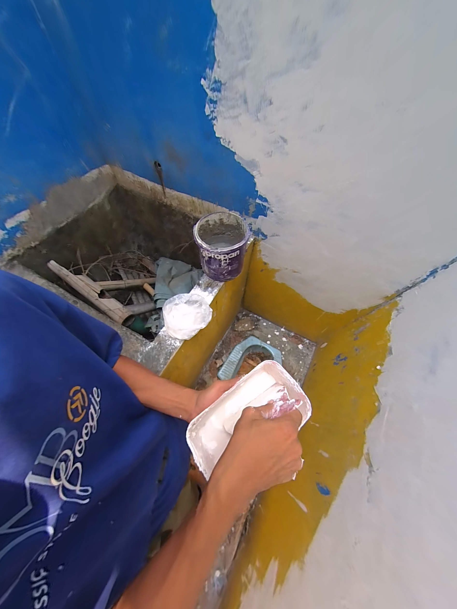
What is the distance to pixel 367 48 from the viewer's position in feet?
1.226

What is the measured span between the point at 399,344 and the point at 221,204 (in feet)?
2.796

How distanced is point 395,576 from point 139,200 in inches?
62.52

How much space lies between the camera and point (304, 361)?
1.344 meters

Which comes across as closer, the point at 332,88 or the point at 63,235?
the point at 332,88

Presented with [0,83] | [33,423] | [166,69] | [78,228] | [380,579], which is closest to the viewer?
[33,423]

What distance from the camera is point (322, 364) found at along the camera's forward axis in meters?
1.166

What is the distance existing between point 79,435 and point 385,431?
2.232 ft

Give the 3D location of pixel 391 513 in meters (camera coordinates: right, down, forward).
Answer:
(0.340, 0.437, 0.401)

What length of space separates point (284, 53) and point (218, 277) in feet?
1.901

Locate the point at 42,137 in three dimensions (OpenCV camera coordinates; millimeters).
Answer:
(-739, -664, 764)

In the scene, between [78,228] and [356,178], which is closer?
[356,178]

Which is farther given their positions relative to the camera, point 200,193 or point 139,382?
point 200,193

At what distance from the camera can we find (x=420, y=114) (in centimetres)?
41.7

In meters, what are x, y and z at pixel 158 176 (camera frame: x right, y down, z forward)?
(-0.330, -0.604, 0.907)

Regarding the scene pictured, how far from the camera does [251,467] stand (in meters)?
0.211

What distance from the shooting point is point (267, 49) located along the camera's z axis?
43.0cm

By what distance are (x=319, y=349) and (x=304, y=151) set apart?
1090 mm

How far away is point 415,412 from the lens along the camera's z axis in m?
0.461

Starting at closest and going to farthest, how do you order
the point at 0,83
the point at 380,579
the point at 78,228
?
the point at 380,579 → the point at 0,83 → the point at 78,228

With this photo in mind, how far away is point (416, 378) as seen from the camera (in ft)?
1.649

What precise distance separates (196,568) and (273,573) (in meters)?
0.809

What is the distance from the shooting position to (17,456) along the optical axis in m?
0.164
